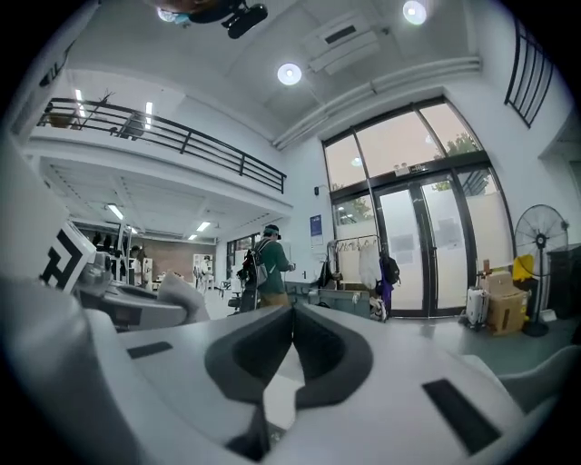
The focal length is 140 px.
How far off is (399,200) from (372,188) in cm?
61.5

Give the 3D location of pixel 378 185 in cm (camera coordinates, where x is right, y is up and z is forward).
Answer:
(176.7, 109.2, 249.4)

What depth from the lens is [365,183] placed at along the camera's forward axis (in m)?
2.67

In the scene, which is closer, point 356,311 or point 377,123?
point 356,311

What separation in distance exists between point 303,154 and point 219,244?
5.16 m

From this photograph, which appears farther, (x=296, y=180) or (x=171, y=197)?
(x=296, y=180)

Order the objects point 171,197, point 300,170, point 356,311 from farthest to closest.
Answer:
point 300,170
point 171,197
point 356,311

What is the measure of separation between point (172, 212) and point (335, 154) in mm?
4817

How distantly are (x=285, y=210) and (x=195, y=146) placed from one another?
8.175ft

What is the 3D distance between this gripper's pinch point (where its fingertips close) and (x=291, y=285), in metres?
3.09

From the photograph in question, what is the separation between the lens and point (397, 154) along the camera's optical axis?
7.399 feet

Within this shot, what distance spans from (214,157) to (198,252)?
4381mm

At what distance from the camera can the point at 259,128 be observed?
3.40m

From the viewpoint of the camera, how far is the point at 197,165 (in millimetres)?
1950

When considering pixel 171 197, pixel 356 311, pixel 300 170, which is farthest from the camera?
pixel 300 170

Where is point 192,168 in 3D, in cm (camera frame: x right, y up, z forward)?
(-171.3, 119.5, 190.2)

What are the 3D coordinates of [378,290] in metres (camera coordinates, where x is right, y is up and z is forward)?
(1.394, -0.852, 1.971)

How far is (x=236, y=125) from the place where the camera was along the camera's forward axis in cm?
298.2

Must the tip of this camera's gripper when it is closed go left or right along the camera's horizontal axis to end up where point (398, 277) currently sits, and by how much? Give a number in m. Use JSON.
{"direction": "right", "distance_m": 1.741}

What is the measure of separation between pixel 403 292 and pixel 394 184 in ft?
6.87

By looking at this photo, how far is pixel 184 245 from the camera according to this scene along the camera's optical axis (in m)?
5.34

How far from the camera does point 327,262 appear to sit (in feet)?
8.87

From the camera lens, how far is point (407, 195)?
7.015ft

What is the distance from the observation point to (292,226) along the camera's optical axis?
3.53m

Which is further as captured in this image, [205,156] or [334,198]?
[334,198]

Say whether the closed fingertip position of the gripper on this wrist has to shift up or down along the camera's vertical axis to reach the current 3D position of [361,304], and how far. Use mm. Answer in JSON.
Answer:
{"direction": "down", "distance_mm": 952}

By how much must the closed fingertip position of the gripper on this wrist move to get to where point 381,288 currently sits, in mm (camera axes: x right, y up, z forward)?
(1446, -761, 1832)
